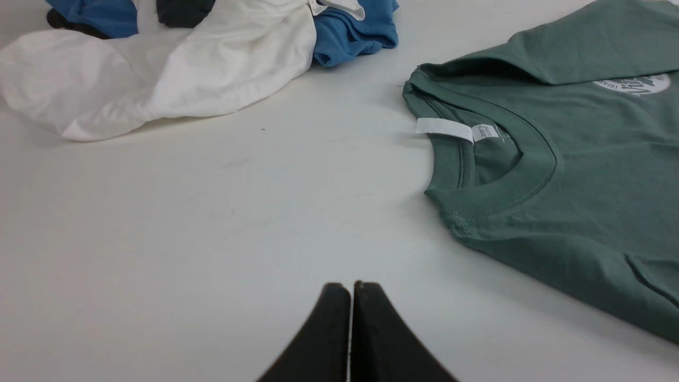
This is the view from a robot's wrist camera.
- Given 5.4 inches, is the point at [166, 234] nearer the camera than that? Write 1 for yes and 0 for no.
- 0
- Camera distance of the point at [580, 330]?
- about 10.6 inches
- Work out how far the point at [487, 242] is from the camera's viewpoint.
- about 12.0 inches
